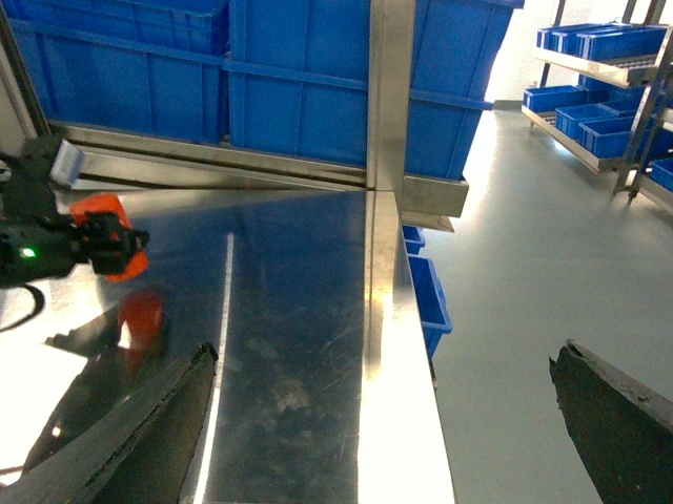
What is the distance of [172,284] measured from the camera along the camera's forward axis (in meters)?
0.495

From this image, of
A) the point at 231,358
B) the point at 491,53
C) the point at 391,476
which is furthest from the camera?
the point at 491,53

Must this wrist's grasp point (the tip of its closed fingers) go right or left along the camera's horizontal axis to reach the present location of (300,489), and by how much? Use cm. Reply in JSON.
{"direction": "left", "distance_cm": 3.7}

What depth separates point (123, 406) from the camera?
0.080m

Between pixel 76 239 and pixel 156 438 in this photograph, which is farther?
pixel 76 239

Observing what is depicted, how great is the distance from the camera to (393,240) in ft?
1.942

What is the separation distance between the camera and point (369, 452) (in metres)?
0.305

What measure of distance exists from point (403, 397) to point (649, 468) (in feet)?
0.949

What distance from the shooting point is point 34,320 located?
1.422 feet

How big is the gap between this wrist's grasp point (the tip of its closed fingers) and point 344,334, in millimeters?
322

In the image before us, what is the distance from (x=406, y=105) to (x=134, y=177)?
1.638 feet

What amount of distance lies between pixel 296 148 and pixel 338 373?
0.538 metres

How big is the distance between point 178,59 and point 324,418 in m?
0.727

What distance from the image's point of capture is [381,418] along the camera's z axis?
33.1cm

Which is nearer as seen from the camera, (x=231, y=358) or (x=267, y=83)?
(x=231, y=358)

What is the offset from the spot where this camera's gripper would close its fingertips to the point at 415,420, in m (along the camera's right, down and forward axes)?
(0.049, 0.104, 0.227)

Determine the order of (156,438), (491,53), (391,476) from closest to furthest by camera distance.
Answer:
(156,438) < (391,476) < (491,53)

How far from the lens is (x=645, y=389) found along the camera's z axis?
0.251 ft

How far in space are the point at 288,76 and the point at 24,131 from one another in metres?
0.454

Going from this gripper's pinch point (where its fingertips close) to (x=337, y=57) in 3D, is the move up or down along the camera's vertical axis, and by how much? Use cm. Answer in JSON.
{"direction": "up", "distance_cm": 37.0}

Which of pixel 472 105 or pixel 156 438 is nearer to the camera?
pixel 156 438

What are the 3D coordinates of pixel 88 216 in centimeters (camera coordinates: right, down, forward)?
(-24.3, -4.2, 40.2)

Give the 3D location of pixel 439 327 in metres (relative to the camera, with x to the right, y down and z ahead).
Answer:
(0.235, 0.163, 1.013)

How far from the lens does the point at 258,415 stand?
1.097 feet

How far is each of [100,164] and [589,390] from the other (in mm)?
846

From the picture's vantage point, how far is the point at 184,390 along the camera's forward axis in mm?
87

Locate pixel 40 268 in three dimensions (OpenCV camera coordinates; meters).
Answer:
(-0.265, 0.007, 0.367)
